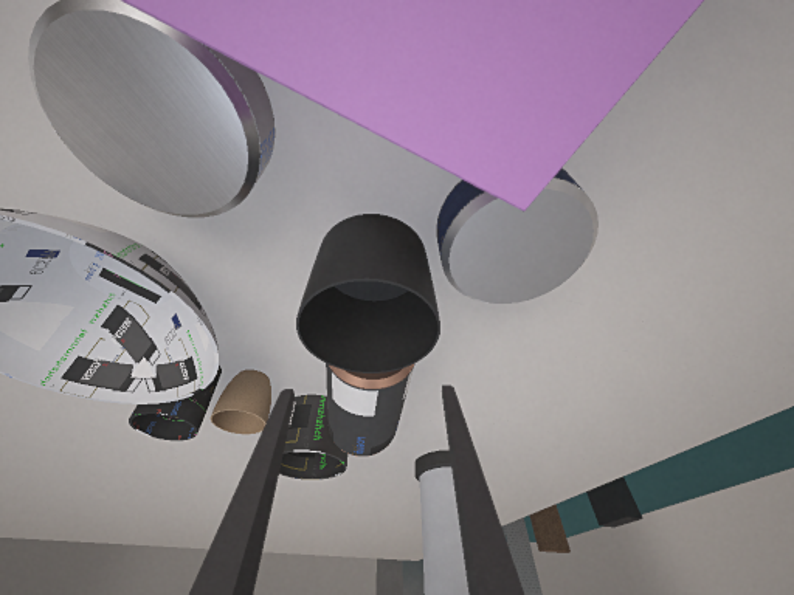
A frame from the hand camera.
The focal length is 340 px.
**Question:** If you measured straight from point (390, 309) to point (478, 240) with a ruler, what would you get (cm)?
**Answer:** 9

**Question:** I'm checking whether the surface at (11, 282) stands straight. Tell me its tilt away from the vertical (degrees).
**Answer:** 44

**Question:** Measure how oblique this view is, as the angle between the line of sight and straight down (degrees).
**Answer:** 44

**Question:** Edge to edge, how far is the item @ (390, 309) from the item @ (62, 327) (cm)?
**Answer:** 5

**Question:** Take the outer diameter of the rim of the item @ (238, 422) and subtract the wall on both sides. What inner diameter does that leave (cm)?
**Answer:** 4

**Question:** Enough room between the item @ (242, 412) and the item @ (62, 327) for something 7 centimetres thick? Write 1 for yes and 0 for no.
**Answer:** 0

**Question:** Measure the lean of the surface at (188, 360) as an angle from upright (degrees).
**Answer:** 38

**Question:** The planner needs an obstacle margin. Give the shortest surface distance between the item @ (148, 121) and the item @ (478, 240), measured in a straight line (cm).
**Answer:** 10

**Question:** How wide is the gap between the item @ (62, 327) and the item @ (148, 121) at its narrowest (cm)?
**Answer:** 2

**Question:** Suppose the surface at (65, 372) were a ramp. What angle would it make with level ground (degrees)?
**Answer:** 58

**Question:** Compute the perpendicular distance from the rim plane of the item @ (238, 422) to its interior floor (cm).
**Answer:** 4

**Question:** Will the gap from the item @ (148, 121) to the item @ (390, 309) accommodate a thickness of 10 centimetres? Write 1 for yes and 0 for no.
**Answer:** 0

